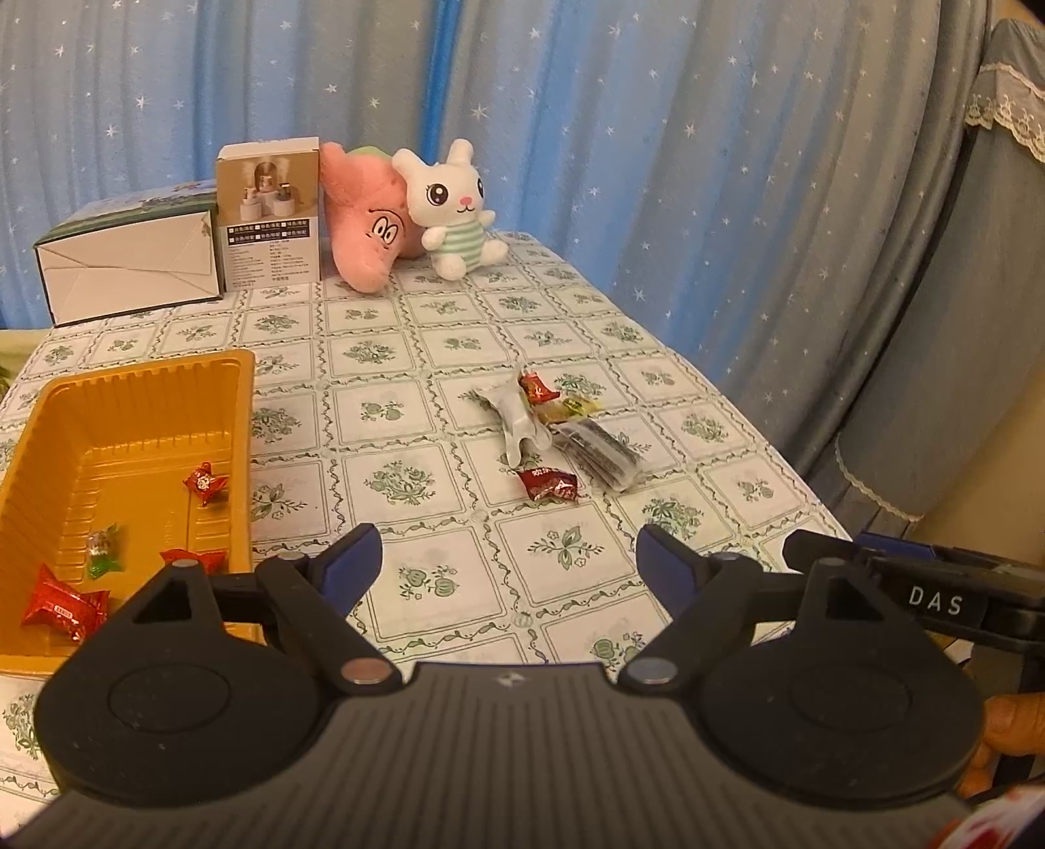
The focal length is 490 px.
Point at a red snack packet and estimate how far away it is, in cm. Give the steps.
Pixel: (542, 484)
Endpoints: (523, 485), (576, 483)
Apparent span = √((576 - 523)² + (485 - 483)²) = 53 px
True span ≈ 4.2 cm
Depth = focal length × true span / apparent span = 490 × 4.2 / 53 = 38.8 cm
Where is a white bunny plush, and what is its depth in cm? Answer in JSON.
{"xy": [444, 192], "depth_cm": 57.8}
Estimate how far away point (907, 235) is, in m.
0.849
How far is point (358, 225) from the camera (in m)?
0.583
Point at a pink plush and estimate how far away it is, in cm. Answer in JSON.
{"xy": [371, 228], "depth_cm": 59.0}
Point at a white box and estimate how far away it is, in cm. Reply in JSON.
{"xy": [266, 181], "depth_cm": 49.6}
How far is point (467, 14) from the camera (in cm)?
58.2
